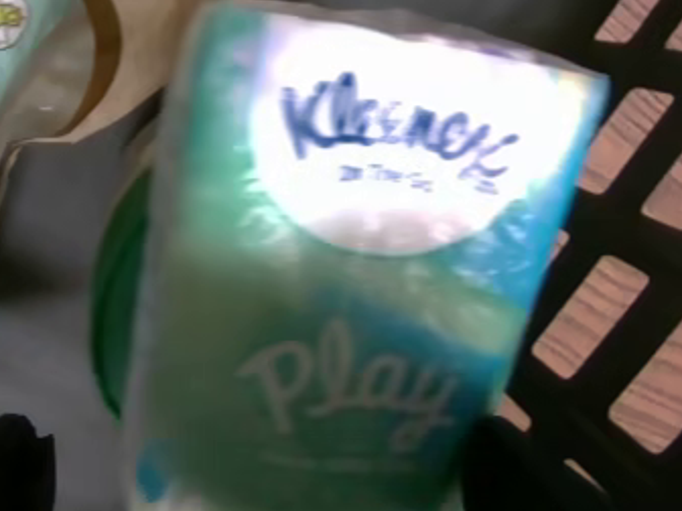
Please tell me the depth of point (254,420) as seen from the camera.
8.3 centimeters from the camera.
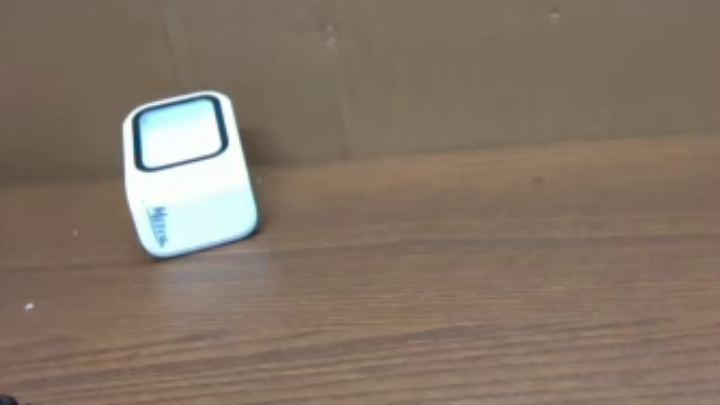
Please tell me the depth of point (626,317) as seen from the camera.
38.6 centimeters from the camera.
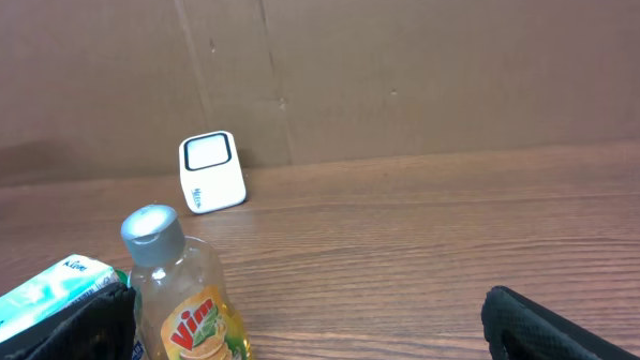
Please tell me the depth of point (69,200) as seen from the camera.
65.4 centimeters from the camera.
